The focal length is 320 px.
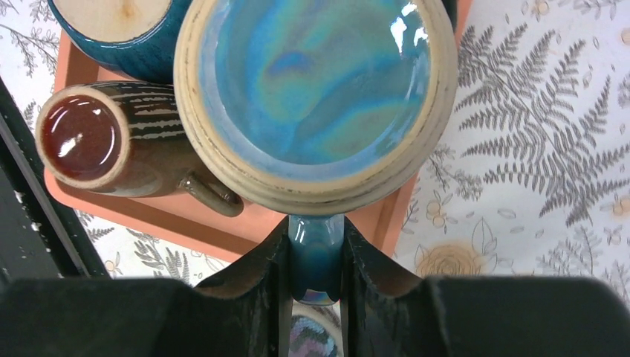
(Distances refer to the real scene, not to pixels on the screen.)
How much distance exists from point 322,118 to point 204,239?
14.3 centimetres

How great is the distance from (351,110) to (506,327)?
0.240 feet

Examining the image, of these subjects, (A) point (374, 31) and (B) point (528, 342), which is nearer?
(B) point (528, 342)

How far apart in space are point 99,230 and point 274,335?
225 millimetres

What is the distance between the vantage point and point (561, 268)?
0.720ft

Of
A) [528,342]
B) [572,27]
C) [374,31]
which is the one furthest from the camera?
[572,27]

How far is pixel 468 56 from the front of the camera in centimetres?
20.9

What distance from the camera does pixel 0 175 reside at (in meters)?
0.247

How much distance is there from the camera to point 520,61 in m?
0.207

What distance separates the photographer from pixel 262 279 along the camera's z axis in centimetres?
7.6

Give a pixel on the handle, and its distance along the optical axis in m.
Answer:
[316, 256], 0.113 m

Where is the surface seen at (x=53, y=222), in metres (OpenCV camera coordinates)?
(-0.209, 0.031, 0.251)

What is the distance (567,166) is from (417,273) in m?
0.122

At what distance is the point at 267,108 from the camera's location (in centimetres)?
9.5

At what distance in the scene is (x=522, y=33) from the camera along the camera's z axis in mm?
205

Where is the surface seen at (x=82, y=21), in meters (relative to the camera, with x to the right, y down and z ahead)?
(-0.110, -0.075, 0.148)

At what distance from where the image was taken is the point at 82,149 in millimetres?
130

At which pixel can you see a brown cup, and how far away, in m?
(96, 142), 0.130 m

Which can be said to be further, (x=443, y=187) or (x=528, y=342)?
(x=443, y=187)
